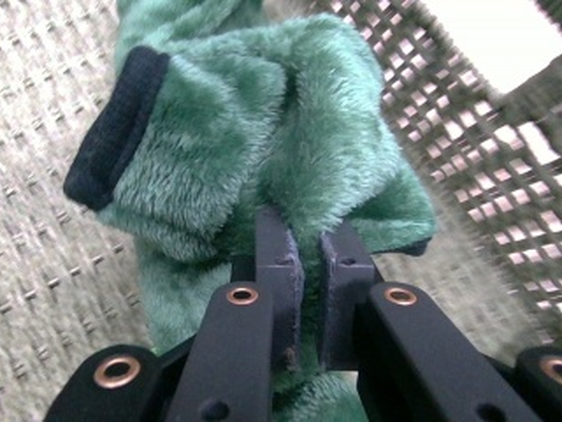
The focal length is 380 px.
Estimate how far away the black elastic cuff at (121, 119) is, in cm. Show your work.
True span: about 4.9 cm
Edges: (80, 203), (155, 54)
Span in pixels = sqrt((155 - 80)^2 + (203 - 54)^2) = 167 px
Depth = focal length * true span / span in pixels = 380 * 4.9 / 167 = 11.1 cm
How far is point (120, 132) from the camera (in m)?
0.11
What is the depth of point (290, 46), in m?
0.12
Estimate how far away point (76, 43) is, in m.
0.20
